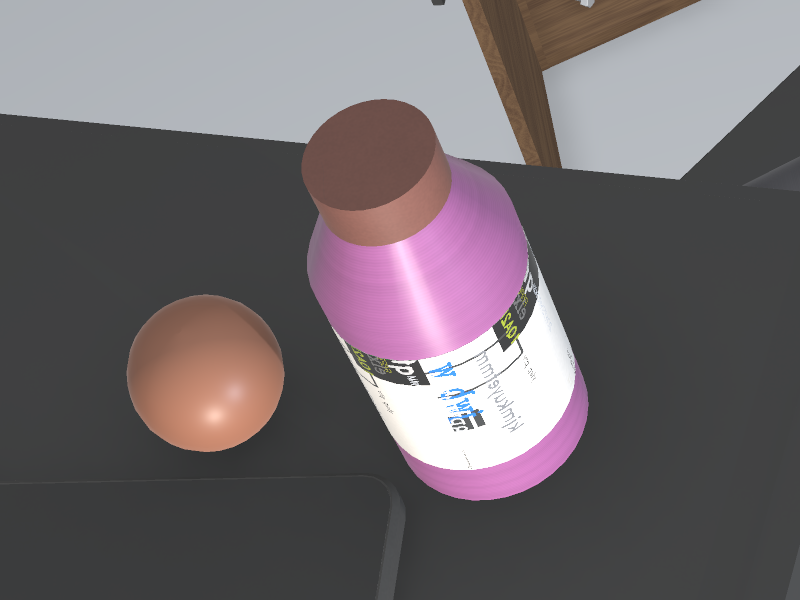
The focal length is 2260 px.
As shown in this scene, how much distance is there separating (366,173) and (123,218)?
0.575 ft

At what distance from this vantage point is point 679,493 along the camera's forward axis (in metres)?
0.54

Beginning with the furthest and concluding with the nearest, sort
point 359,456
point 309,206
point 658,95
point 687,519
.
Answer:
point 658,95
point 309,206
point 359,456
point 687,519

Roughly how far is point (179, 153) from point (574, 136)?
1.80 metres

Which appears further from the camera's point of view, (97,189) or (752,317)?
(97,189)

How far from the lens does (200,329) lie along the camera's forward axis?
1.830 feet

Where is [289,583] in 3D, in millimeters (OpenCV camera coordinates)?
(-27, 68, 546)

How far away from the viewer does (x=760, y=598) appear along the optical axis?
517 millimetres

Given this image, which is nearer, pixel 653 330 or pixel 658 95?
pixel 653 330

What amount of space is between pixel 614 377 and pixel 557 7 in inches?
78.34

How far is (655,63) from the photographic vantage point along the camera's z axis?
2.46 meters

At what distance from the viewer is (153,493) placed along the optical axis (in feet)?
1.88

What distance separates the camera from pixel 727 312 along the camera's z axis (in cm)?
56.4

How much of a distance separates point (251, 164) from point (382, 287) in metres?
0.16

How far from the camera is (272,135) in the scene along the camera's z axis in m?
2.56

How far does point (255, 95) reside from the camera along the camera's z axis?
2.60 metres

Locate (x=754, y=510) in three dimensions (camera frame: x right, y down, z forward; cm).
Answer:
(8.3, 4.9, 53.1)
